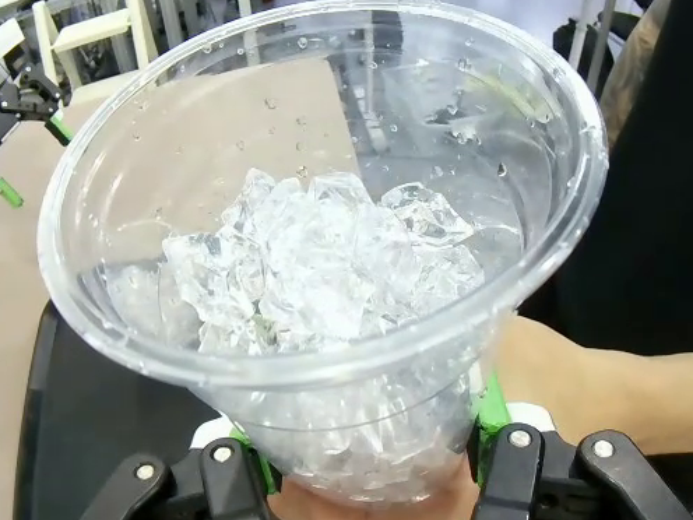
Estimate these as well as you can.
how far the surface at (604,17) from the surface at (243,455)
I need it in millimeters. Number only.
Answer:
1719
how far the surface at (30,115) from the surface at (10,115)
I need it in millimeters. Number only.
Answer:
26
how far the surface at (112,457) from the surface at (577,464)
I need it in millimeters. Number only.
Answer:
390
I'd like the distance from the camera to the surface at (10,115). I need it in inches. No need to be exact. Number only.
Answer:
16
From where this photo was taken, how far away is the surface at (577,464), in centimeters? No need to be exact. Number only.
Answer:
9
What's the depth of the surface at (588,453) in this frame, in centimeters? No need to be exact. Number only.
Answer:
9
